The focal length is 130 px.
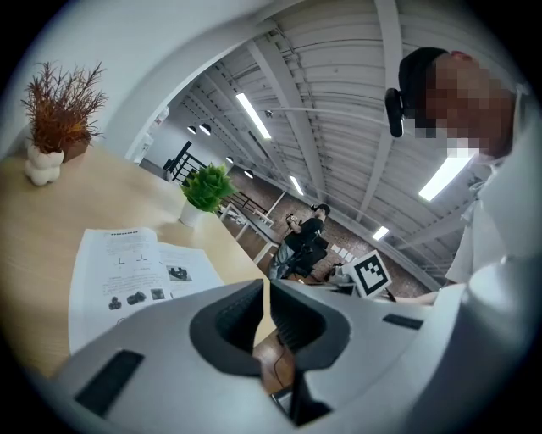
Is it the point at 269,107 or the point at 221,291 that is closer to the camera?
the point at 221,291

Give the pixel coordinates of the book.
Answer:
[128,270]

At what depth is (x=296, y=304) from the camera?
7.2cm

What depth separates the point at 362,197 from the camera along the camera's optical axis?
9.889 feet

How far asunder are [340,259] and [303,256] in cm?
263.8

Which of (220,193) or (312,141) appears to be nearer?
(220,193)

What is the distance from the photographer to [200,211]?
48.2cm

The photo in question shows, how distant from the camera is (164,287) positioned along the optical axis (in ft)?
0.55

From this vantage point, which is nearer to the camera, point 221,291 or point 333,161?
point 221,291

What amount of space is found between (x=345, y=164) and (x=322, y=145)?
2.194ft

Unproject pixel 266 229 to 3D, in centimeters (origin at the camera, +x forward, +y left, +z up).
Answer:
(198.5, 6.9, -19.2)

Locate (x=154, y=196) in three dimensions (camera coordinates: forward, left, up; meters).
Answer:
(0.463, 0.530, 0.095)

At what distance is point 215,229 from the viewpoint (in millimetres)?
677

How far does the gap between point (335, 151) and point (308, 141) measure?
629 millimetres

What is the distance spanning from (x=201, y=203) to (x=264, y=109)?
2338 millimetres

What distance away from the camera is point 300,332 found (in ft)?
0.22

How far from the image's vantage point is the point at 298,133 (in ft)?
7.26

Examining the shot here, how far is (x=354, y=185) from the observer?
289.1 centimetres
